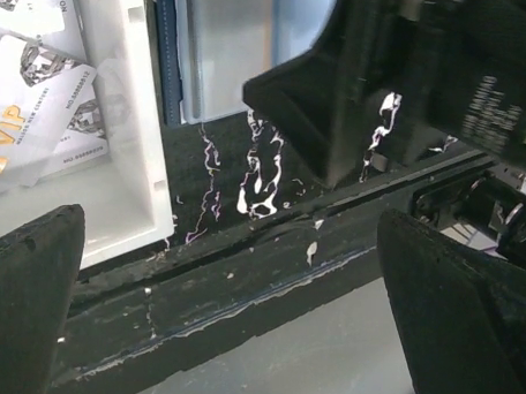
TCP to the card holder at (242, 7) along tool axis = 18.7 centimetres
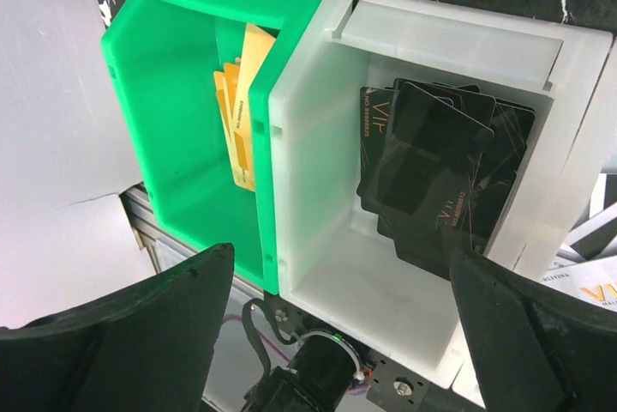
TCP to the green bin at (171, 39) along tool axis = 15.0 centimetres
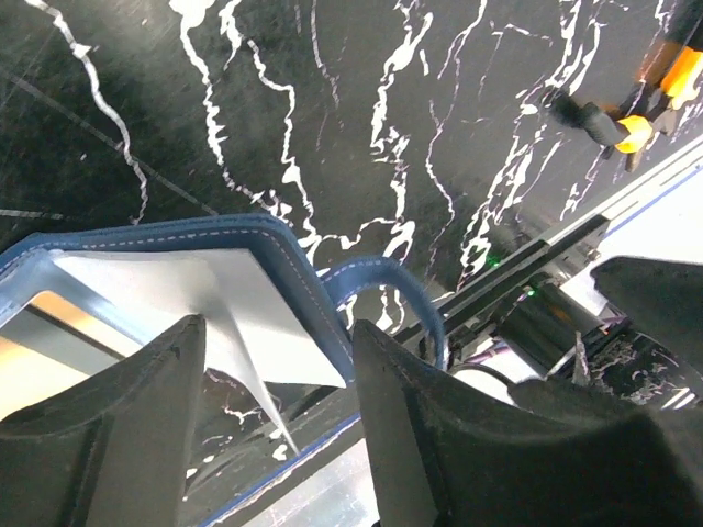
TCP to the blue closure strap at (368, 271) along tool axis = 1.0 centimetres
